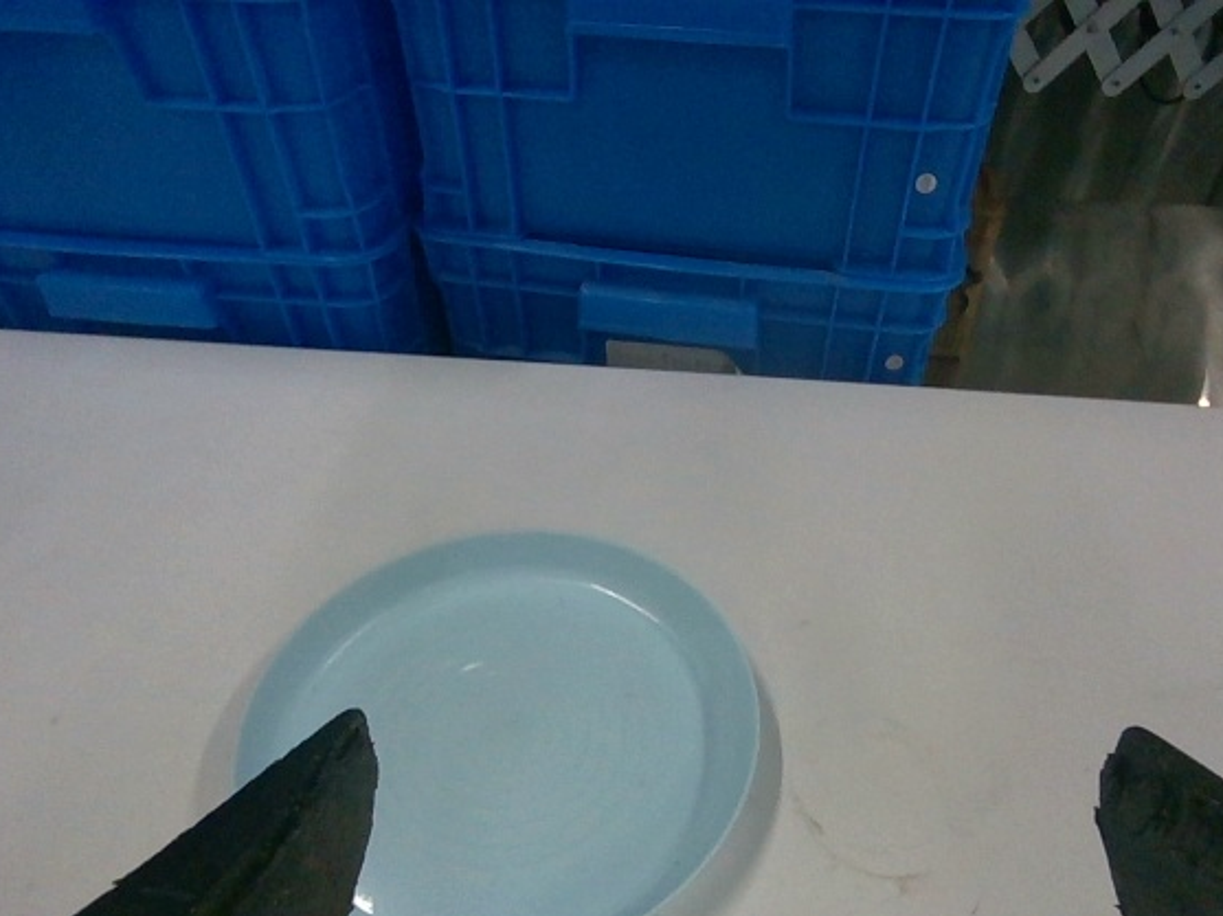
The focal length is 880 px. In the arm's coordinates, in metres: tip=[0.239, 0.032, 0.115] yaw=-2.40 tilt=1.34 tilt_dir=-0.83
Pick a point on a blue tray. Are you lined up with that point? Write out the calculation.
Blue tray: at (501, 736)
Spot straight below the gripper: below the image
Error right in the image ≈ -0.071 m
Error up in the image ≈ 0.133 m
Image right, in the arm's axes = (cos(yaw), sin(yaw)) = (cos(-2.40), sin(-2.40)) = (-0.737, -0.675)
Image up, in the arm's axes = (-sin(yaw), cos(yaw)) = (0.675, -0.737)
Move = error right * image right + error up * image up = -0.071 * (-0.737, -0.675) + 0.133 * (0.675, -0.737) = (0.142, -0.050) m
Goal = tip + move = (0.239, 0.032) + (0.142, -0.050) = (0.381, -0.018) m
Distance to move = sqrt(0.142^2 + (-0.050)^2) = 0.151 m
Lined up (within 0.02 m)? 0.151 >= 0.02, so no
